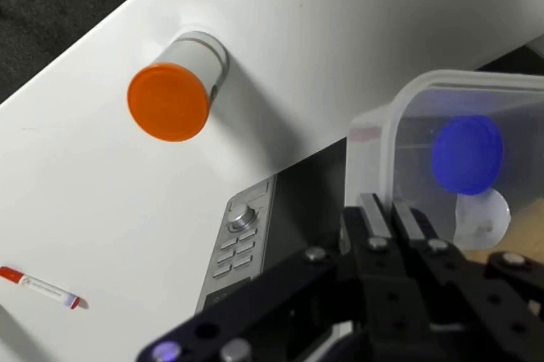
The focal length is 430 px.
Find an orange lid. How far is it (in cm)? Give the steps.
Pixel: (169, 102)
Edges: (130, 82), (205, 120)
Size in the image = √((205 - 130)² + (120 - 82)²) = 84 px
Physical size ≈ 7.5 cm
Depth = focal length · physical size / size in the image = 430 · 7.5 / 84 = 38.4 cm
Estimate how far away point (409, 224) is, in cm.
14.6
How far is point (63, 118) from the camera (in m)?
0.57
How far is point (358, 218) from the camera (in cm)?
15.6
